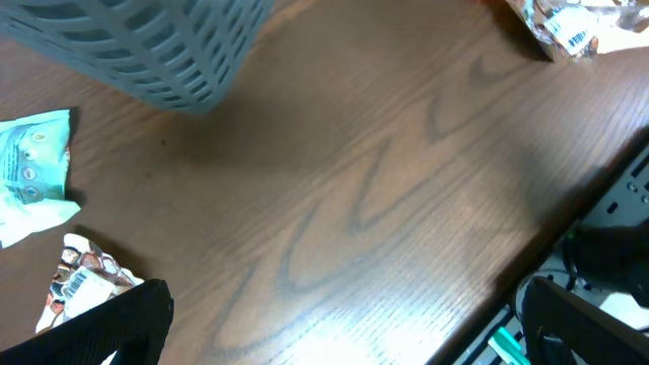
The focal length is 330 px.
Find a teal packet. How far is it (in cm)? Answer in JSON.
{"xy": [37, 209], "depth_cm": 29.9}
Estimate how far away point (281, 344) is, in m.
0.330
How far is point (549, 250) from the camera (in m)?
0.358
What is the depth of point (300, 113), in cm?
37.2
